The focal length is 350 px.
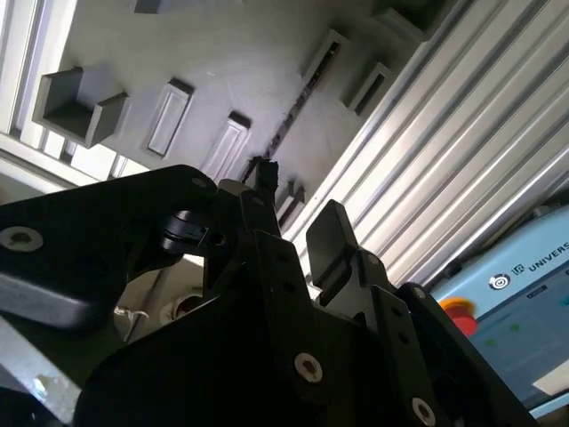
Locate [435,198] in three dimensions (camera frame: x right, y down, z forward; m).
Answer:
(0.130, -0.012, 0.301)

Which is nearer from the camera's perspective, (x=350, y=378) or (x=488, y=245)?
(x=350, y=378)

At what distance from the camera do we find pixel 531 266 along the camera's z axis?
292mm

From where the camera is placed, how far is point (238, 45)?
0.237 metres

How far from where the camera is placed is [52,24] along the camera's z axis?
0.781ft

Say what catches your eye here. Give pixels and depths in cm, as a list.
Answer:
- ram (293, 107): 25.6 cm

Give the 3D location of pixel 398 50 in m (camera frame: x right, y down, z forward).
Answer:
(0.079, -0.111, 0.238)

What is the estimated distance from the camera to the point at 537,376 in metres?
0.364

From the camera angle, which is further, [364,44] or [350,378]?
[364,44]

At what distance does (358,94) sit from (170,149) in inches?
5.77

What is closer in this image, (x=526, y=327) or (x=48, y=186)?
(x=48, y=186)

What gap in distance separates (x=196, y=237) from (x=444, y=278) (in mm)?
296

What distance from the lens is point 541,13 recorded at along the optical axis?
9.14 inches

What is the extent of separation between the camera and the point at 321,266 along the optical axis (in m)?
0.134

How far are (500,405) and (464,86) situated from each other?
0.238 meters

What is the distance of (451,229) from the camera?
31.4 cm

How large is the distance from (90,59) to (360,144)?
20.6cm

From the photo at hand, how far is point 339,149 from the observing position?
273 mm
